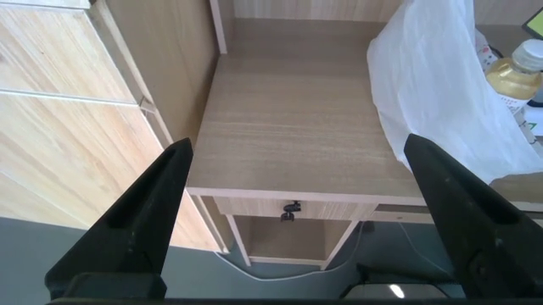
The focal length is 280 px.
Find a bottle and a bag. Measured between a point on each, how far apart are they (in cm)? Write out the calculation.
Bottle: at (513, 74), depth ~ 34.8 cm
Bag: at (438, 102), depth ~ 37.2 cm
Difference across the image ~ 8.7 cm
Depth difference = 37.2 - 34.8 = 2.4 cm
Distance = sqrt(difference across the image**2 + depth difference**2) = sqrt(8.7**2 + 2.4**2) = 9.0 cm
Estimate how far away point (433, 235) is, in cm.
106.8
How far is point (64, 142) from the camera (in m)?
0.475
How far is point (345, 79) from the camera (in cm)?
54.9
